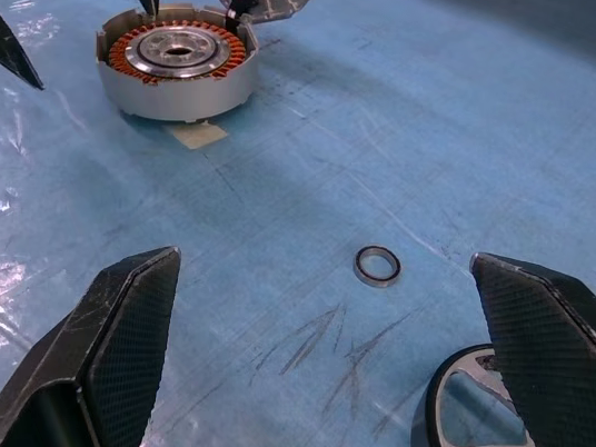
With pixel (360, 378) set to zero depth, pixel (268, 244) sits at four centimetres.
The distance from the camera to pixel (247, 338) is seventeen centimetres.
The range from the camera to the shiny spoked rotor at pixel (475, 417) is sixteen centimetres.
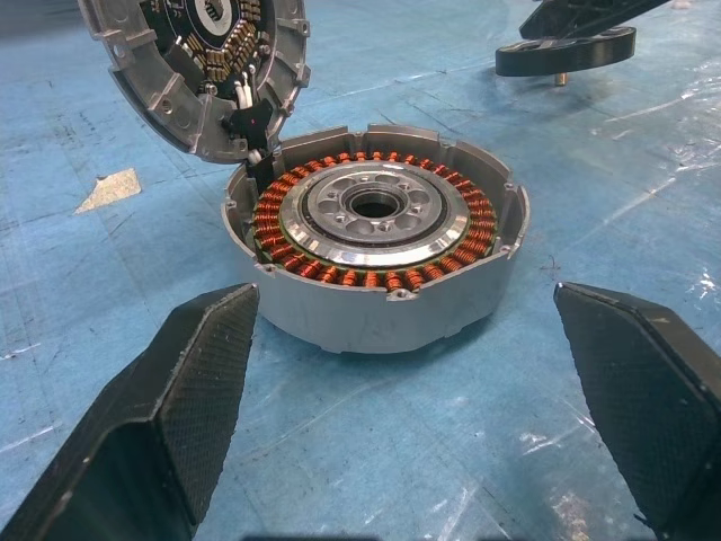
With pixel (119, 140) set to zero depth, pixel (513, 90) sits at four centimetres.
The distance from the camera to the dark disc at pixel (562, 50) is twenty-four centimetres.
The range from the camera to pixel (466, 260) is thirteen centimetres.
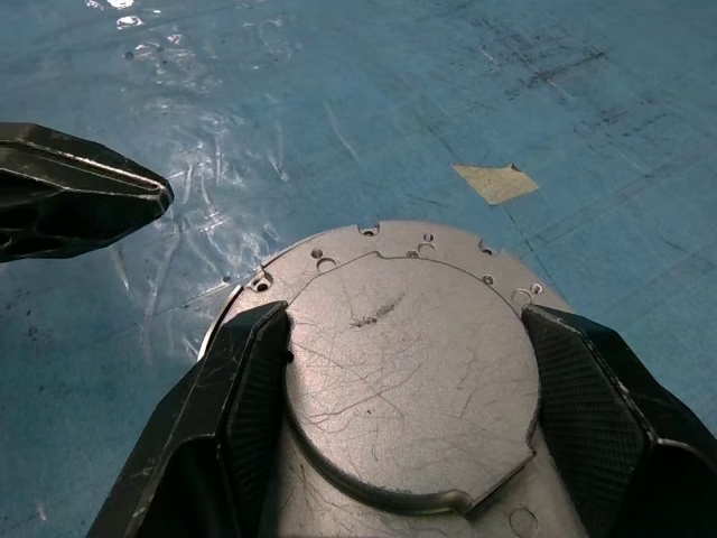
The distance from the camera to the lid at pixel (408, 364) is nine centimetres.
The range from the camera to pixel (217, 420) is six centimetres.
